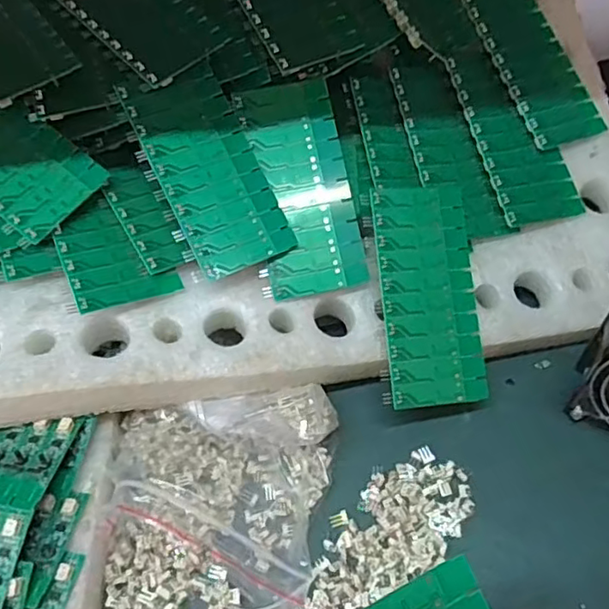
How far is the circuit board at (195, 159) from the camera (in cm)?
37.1
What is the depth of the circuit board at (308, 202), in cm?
38.2
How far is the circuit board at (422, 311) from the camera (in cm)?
37.5
